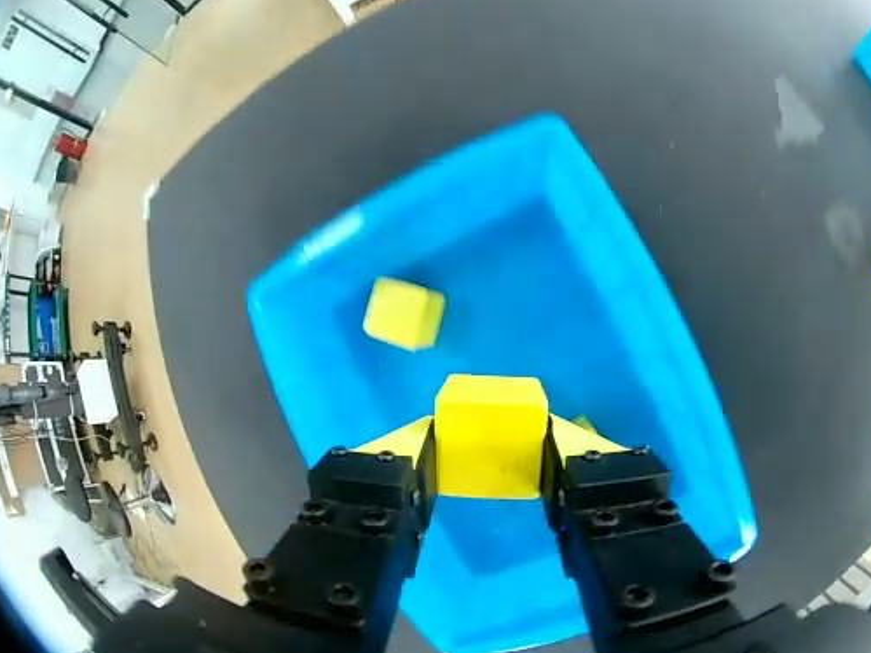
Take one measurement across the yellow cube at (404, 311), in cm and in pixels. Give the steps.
Actual span ≈ 3.2 cm
Endpoints: (395, 344), (413, 284)
Span in pixels = √((413 − 395)² + (344 − 284)²) = 63 px
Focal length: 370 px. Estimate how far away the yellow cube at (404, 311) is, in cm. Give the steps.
Distance from the camera = focal length × actual span ÷ span in pixels = 370 × 3.2 ÷ 63 = 18.8 cm
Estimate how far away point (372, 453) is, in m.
0.091
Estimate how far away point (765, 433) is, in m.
0.173
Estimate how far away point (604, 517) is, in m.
0.068
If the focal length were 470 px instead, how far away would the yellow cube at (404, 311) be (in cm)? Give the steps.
Distance from the camera = focal length × actual span ÷ span in pixels = 470 × 3.2 ÷ 63 = 23.9 cm
